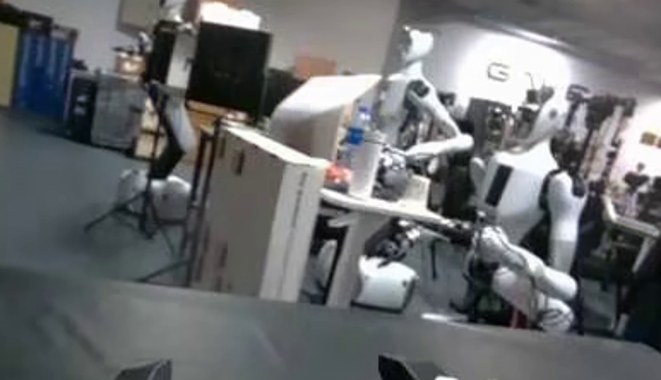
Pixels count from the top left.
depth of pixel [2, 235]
271.3cm
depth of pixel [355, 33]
650.5cm
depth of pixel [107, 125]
594.0cm
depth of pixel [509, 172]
220.7cm
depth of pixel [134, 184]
376.2cm
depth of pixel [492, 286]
233.0cm
